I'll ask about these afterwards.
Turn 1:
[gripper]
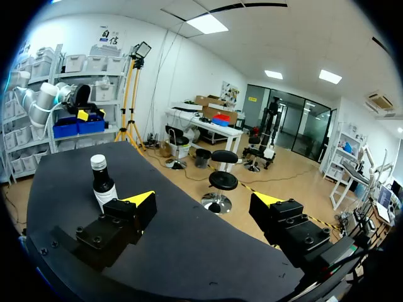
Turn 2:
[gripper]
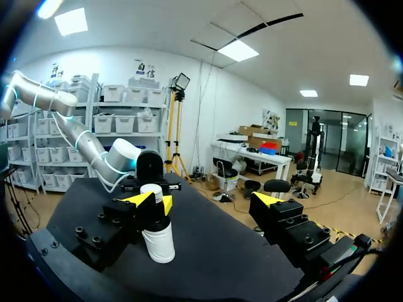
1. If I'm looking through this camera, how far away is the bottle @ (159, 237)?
0.20 meters from the camera.
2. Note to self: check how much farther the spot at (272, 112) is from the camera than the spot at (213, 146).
1.33 meters more distance.
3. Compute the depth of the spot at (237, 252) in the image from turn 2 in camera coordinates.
0.26 meters or so.
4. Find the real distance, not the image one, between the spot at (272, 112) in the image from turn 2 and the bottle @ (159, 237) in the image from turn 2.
I'd say 4.55 meters.
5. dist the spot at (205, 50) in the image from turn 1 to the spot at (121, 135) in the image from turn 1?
Roughly 2.76 meters in a straight line.
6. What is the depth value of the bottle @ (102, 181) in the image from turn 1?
0.24 meters from the camera.
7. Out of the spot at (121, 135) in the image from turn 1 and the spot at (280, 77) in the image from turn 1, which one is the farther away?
The spot at (280, 77) in the image from turn 1 sits farther back.
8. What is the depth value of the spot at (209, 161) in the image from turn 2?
I'd say 2.88 meters.
